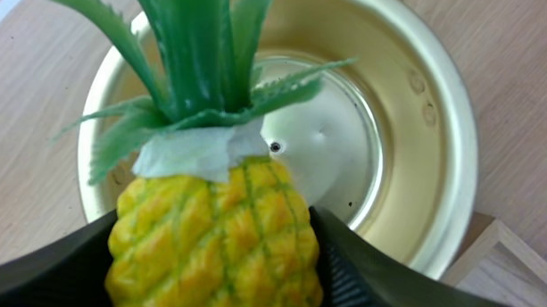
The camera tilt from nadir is 6°.
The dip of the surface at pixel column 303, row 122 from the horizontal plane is 3°.
